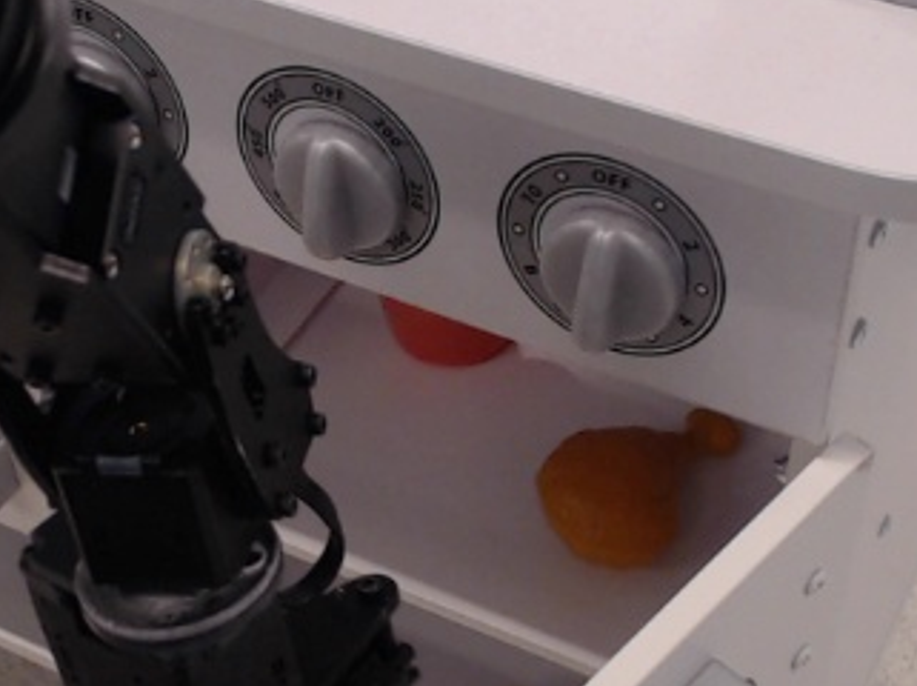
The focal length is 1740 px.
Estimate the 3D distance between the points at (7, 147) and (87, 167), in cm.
4.5
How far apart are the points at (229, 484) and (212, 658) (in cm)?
3.7
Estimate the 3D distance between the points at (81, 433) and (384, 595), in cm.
9.7
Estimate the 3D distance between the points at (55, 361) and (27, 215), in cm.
4.7
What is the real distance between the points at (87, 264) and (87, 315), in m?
0.016
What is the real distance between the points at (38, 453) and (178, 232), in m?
0.055
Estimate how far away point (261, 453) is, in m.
0.314
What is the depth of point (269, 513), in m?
0.324
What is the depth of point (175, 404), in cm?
31.7
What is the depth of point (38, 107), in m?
0.226
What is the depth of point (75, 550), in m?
0.345
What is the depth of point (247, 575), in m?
0.328
